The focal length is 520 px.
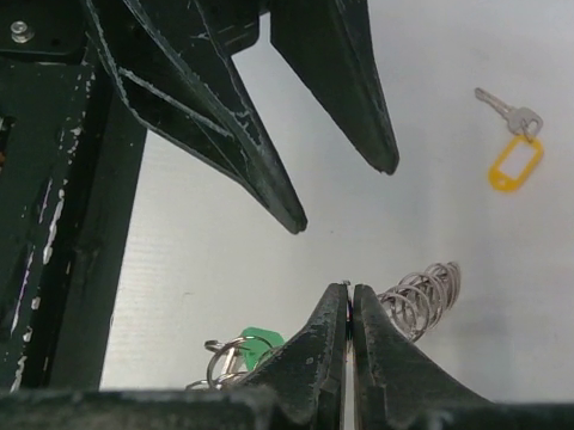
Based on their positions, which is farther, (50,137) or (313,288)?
(50,137)

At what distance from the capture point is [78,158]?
342mm

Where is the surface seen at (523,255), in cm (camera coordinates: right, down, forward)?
(14.8, 2.5, 30.6)

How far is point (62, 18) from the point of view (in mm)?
379

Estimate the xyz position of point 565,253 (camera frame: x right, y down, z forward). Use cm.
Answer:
(17.7, 2.5, 30.5)

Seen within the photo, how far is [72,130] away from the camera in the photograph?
0.35 metres

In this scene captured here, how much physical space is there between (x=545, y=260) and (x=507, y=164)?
2.79 inches

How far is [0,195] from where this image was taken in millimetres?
330

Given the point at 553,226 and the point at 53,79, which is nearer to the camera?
the point at 553,226

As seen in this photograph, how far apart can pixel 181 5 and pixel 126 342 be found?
0.20 metres

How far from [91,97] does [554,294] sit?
32.3 cm

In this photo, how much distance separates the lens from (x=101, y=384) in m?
0.28

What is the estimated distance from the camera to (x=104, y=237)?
330 mm

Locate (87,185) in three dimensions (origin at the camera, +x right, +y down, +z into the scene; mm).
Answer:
(-123, -18, 343)

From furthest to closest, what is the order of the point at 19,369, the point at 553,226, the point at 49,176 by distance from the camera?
the point at 49,176, the point at 553,226, the point at 19,369

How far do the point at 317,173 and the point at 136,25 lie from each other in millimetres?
177

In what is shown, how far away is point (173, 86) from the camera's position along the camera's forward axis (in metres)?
0.18

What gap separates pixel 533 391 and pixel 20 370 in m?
0.28

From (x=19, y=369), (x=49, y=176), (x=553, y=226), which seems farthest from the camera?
(x=49, y=176)

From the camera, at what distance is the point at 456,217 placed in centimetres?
31.8

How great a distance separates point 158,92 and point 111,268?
0.553 feet

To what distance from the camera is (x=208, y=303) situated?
0.985ft

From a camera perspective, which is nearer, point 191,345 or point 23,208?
point 191,345
